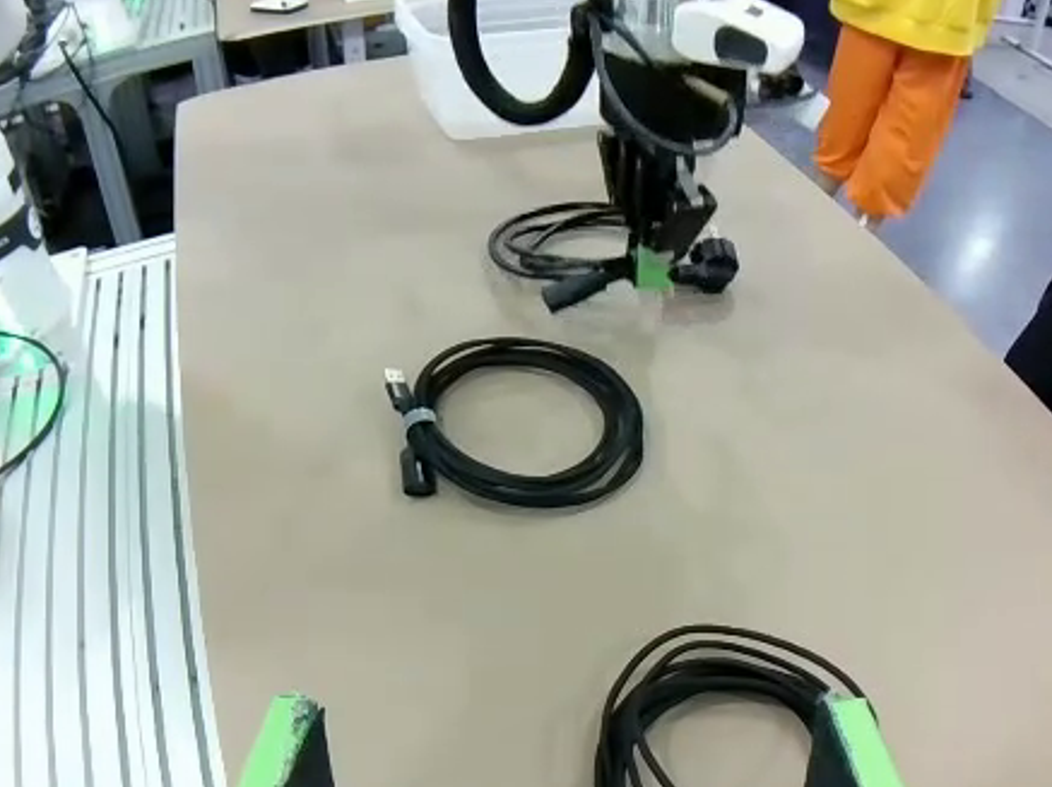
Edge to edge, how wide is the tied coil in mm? 149
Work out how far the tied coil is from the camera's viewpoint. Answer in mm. 532
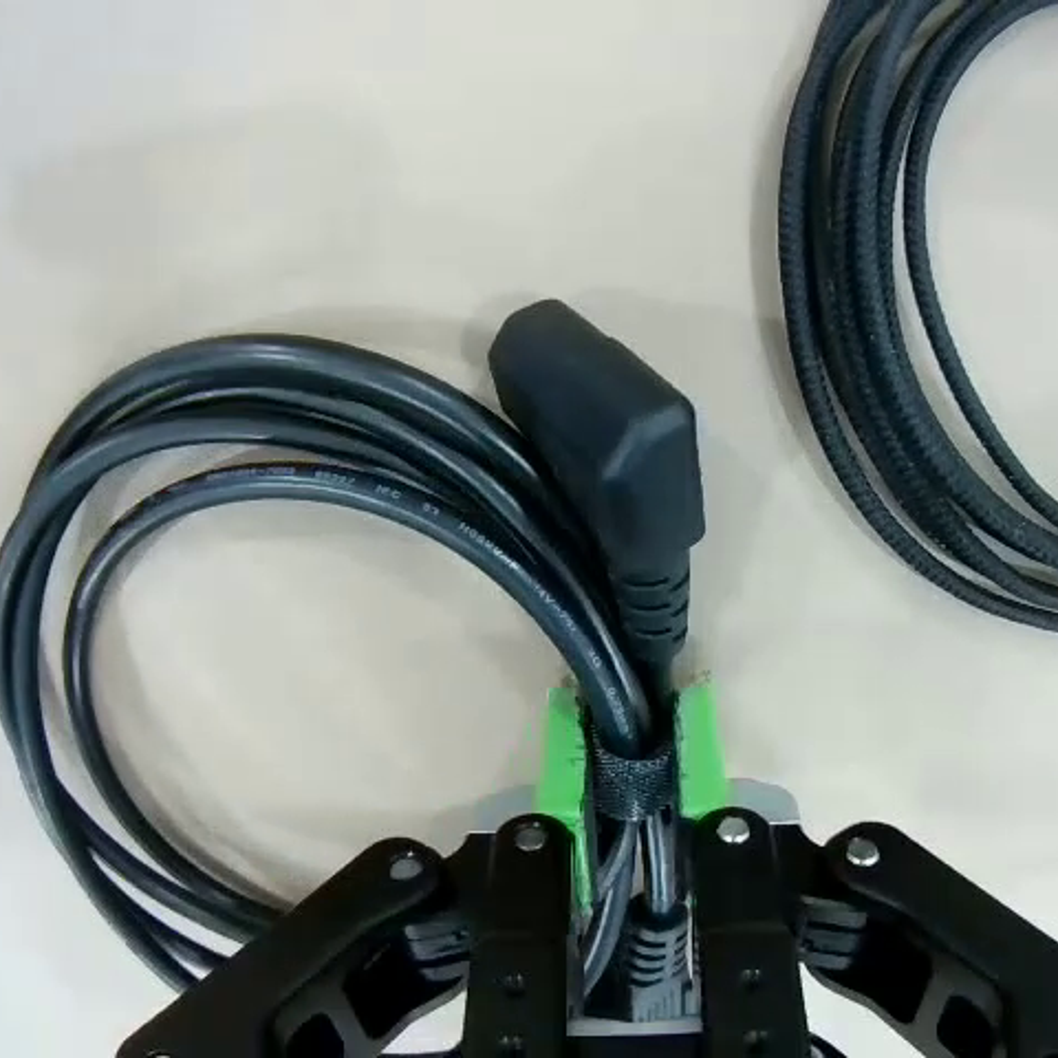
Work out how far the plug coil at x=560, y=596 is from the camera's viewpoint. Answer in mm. 127
